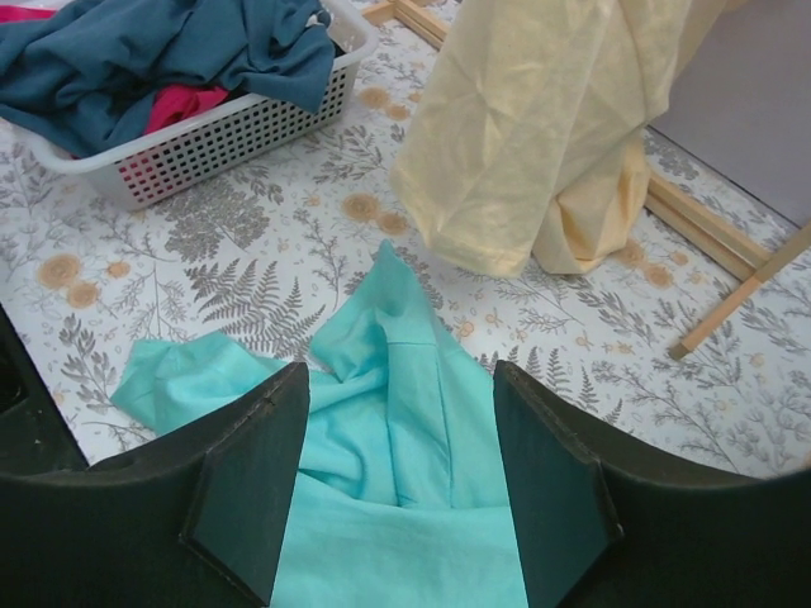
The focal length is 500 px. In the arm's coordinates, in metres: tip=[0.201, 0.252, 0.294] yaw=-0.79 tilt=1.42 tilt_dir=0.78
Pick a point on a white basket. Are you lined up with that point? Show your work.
White basket: at (147, 170)
Going straight down, the gripper lands at: (390, 507)
Error right in the image ≈ -0.238 m
Error up in the image ≈ 0.294 m
Image right, in the arm's axes = (cos(yaw), sin(yaw)) = (cos(-0.79), sin(-0.79)) = (0.704, -0.710)
Image up, in the arm's axes = (-sin(yaw), cos(yaw)) = (0.710, 0.704)
Move = error right × image right + error up × image up = -0.238 × (0.704, -0.710) + 0.294 × (0.710, 0.704) = (0.041, 0.376) m
Goal = tip + move = (0.201, 0.252) + (0.041, 0.376) = (0.242, 0.628) m
Distance to move = √(0.041² + 0.376²) = 0.378 m
Lined up (within 0.02 m)? 0.378 ≥ 0.02, so no
